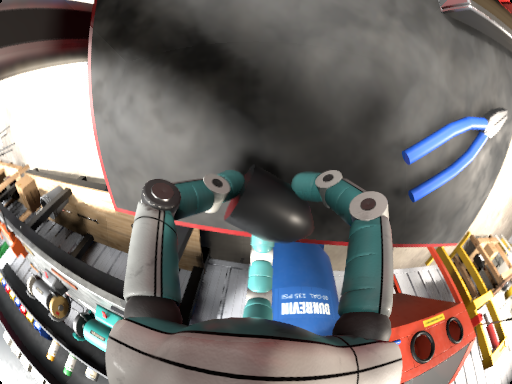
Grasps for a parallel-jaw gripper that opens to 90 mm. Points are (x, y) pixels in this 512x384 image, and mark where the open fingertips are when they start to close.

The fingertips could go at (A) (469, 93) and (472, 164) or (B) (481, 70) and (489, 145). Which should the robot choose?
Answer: A

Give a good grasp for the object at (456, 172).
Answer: [[458, 102], [461, 172]]

